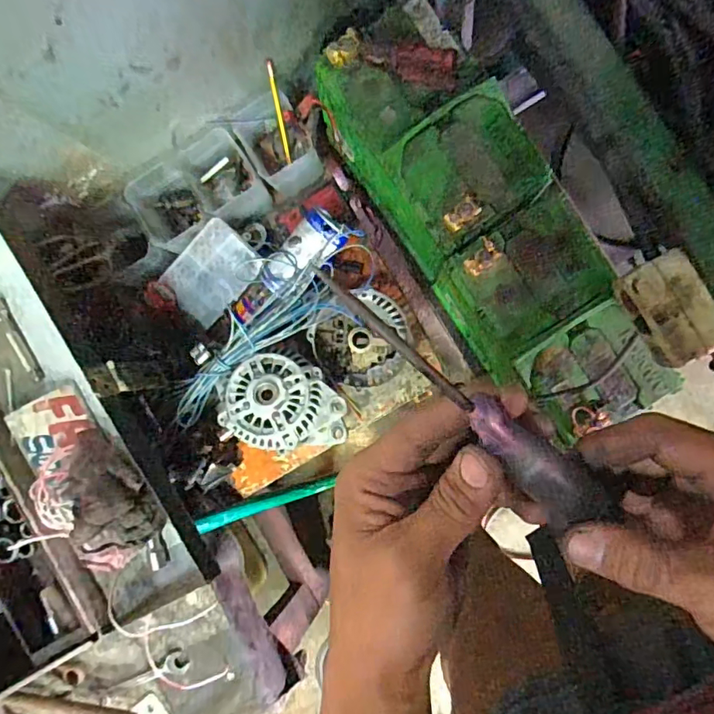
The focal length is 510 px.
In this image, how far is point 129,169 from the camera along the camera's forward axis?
741 mm

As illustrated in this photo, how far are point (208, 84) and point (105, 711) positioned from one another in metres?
0.904

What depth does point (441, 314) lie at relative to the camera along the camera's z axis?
2.805 feet

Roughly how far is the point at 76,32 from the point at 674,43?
561 mm

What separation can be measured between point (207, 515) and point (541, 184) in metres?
0.673

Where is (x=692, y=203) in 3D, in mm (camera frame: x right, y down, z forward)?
(302, -138, 446)

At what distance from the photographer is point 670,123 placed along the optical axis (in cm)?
45.6

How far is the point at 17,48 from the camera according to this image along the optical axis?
50.8 cm

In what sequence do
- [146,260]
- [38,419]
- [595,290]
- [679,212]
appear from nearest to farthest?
1. [679,212]
2. [595,290]
3. [38,419]
4. [146,260]

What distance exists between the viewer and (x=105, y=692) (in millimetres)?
771

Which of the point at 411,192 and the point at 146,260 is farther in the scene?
the point at 146,260

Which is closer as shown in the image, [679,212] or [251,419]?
[679,212]

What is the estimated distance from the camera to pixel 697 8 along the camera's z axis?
0.441 metres

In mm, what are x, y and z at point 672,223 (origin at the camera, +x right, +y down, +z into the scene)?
(292, -123, 459)

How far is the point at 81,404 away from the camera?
2.260 feet

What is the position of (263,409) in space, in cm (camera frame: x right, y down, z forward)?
(-12.0, 6.9, 66.8)

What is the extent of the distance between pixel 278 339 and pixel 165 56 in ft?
1.148

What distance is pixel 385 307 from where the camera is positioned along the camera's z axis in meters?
0.742

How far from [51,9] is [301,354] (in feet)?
1.390

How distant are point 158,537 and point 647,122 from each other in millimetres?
710

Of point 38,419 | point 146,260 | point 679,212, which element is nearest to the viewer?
point 679,212

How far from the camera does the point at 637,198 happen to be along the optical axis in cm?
47.2
